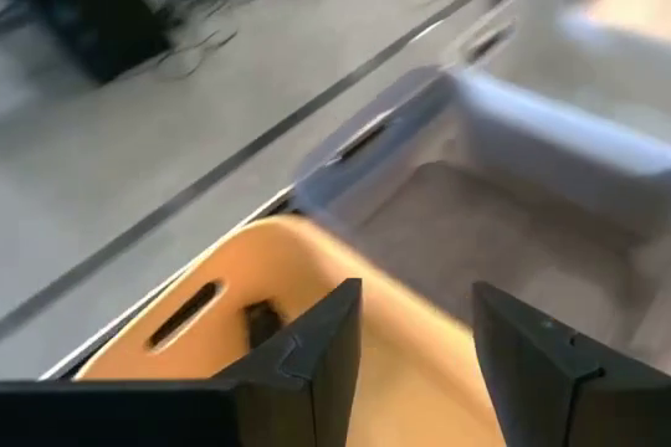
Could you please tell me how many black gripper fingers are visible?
Two fingers
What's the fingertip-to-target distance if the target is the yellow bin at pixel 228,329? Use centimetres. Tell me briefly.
Around 16.2cm to the yellow bin at pixel 228,329.
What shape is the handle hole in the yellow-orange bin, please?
It is a long, narrow slot with rounded ends.
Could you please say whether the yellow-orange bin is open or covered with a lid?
It is open at the top, with no lid on it.
